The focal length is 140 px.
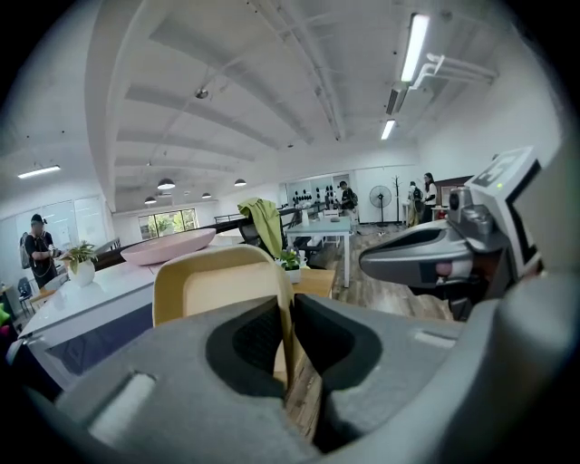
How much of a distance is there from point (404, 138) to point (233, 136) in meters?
5.517

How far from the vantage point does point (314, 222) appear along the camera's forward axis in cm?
206.8

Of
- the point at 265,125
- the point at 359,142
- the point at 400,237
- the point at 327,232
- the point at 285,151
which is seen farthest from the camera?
the point at 285,151

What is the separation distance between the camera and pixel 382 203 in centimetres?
423.3

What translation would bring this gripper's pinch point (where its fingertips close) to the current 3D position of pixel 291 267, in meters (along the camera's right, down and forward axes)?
(0.002, 0.110, 0.448)

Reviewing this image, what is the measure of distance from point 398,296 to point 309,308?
1737 mm

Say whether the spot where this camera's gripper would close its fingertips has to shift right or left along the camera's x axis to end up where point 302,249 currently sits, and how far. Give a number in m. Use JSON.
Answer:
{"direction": "right", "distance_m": 0.130}

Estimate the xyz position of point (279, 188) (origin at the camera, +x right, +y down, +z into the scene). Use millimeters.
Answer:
(-382, -1626, 5472)

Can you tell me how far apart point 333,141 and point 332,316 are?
5583 mm

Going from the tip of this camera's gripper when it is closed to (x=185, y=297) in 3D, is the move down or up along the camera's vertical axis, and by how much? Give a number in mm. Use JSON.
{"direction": "down", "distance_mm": 40}

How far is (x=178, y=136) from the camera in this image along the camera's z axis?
267.2cm

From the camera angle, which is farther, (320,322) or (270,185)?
(270,185)

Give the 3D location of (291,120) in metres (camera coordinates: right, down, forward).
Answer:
(0.066, -2.958, 3.164)

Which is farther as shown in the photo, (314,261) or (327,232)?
(314,261)

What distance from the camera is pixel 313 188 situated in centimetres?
532.6

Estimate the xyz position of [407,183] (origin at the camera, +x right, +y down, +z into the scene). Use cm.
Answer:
(394.9, -151.0, 362.5)

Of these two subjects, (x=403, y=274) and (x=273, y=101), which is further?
(x=273, y=101)

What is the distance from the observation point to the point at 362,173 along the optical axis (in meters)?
4.303

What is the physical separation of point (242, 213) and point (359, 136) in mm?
5005

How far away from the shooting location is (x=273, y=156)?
5.152 meters

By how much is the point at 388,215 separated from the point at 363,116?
3291mm

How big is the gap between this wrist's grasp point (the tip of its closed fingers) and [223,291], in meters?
0.094

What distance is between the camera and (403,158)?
346.0cm

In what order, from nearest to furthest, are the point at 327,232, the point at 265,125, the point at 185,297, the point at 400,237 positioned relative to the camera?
1. the point at 400,237
2. the point at 185,297
3. the point at 327,232
4. the point at 265,125

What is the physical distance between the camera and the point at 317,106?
265.1cm

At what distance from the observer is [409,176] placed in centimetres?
352.5

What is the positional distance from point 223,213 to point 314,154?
4.326 metres
